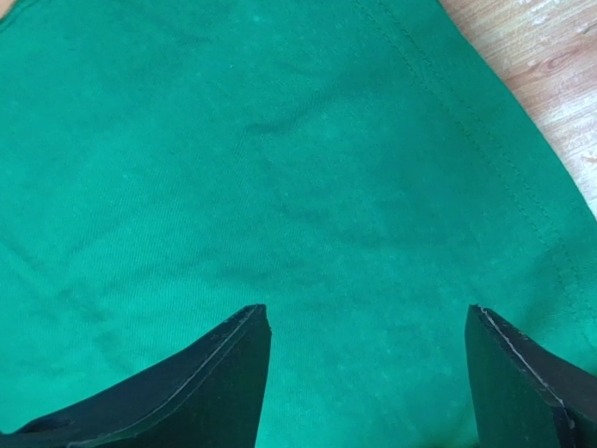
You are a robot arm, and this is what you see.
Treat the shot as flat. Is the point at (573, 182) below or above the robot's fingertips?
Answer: In the shot, the point at (573, 182) is above the robot's fingertips.
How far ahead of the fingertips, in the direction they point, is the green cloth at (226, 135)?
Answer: 9.2 cm from the fingertips.
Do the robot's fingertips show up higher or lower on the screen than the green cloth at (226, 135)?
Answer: The robot's fingertips are lower in the shot.
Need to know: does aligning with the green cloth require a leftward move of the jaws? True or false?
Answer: true
